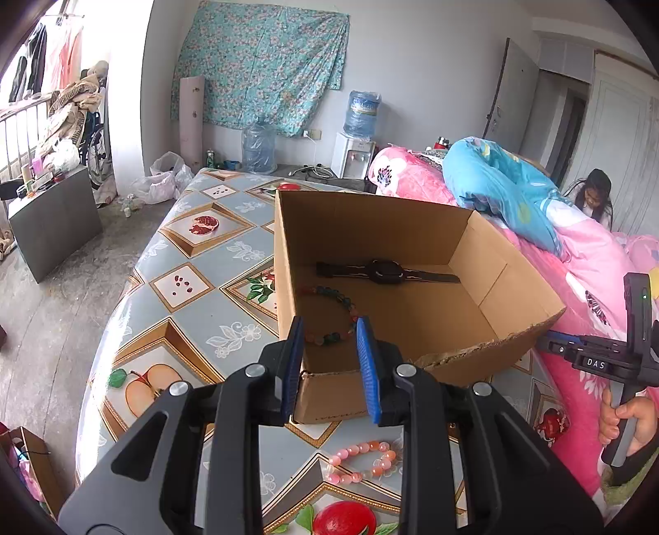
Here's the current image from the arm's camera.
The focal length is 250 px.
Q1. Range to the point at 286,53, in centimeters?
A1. About 144.3cm

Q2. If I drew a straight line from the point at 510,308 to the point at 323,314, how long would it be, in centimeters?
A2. About 25.5cm

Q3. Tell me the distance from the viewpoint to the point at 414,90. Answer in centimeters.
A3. About 176.7cm

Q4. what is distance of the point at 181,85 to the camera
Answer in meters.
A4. About 1.264m

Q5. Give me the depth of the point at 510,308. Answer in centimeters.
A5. About 28.2cm

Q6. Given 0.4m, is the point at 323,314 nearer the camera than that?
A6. Yes

